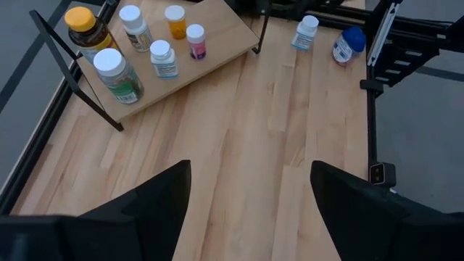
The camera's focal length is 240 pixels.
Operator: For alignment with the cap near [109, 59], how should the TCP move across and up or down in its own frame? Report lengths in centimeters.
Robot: 23.3 centimeters left / 3.7 centimeters up.
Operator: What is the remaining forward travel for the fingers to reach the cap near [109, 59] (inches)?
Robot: 13.3 inches.
